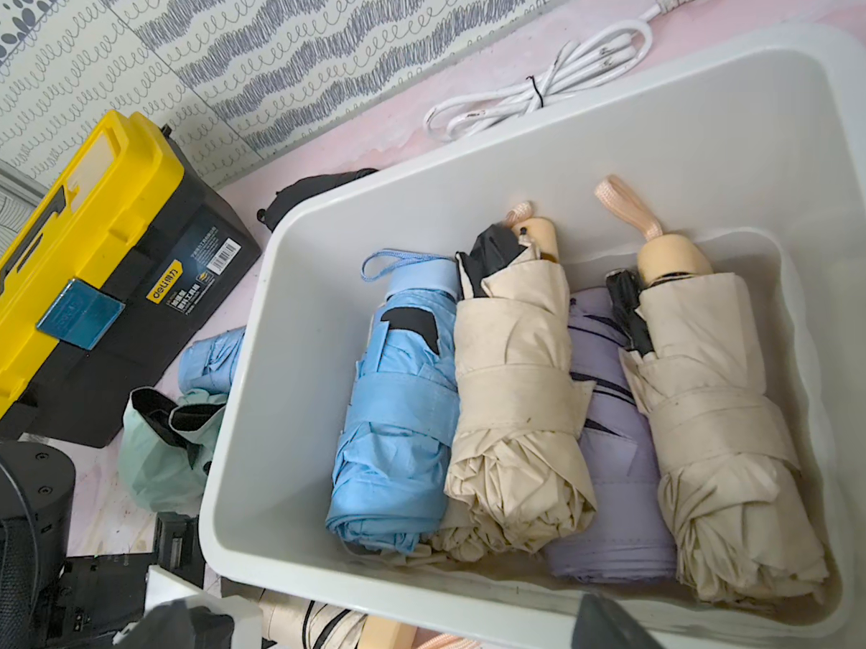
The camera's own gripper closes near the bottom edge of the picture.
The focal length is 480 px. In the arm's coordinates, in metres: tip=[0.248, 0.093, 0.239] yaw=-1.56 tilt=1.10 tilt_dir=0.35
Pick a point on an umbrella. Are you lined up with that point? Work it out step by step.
Umbrella: at (328, 632)
Where the gripper would land, going straight down: (517, 640)
Gap right in the picture ≈ -0.160 m
Gap up in the picture ≈ 0.008 m
Picture right, in the arm's axes = (cos(yaw), sin(yaw)) = (cos(-1.56), sin(-1.56)) = (0.011, -1.000)
Picture up, in the arm's axes = (-sin(yaw), cos(yaw)) = (1.000, 0.011)
Move = gap right · picture right + gap up · picture up = -0.160 · (0.011, -1.000) + 0.008 · (1.000, 0.011) = (0.006, 0.160) m
Goal = tip + move = (0.248, 0.093) + (0.006, 0.160) = (0.254, 0.253) m
Length of the move = √(0.006² + 0.160²) = 0.160 m
Lined up (within 0.02 m)? 0.160 ≥ 0.02, so no
